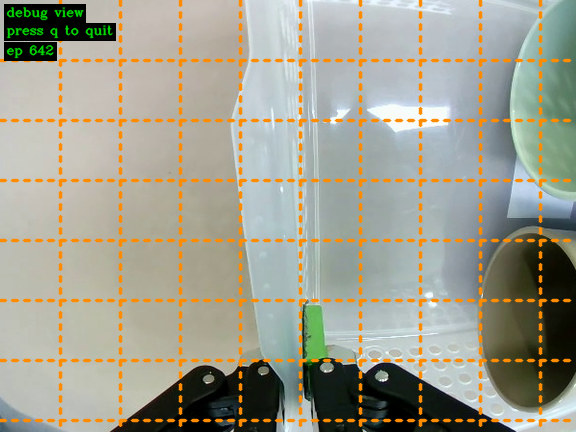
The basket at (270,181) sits eighty-four millimetres from the camera.
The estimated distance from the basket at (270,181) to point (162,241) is one hundred twenty-eight millimetres.
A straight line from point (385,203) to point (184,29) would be one hundred thirty-four millimetres long.
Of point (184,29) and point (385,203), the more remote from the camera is point (385,203).
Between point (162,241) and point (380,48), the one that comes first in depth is point (380,48).
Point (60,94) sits one hundred sixty-two millimetres from the camera.
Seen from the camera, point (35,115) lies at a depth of one hundred sixty-eight millimetres.
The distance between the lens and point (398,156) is one hundred seventy millimetres.
